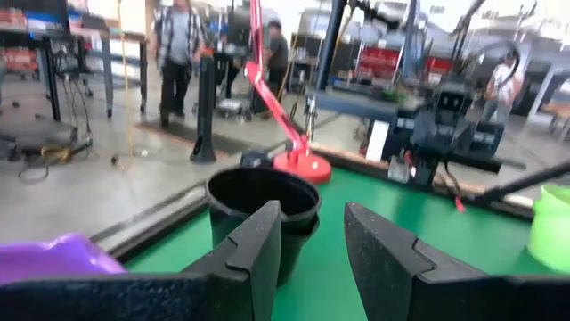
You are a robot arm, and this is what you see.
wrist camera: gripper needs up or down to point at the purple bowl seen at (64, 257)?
Down
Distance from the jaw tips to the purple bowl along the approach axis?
5.6 centimetres
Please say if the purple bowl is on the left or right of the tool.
Left
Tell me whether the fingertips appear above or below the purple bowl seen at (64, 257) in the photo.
Above
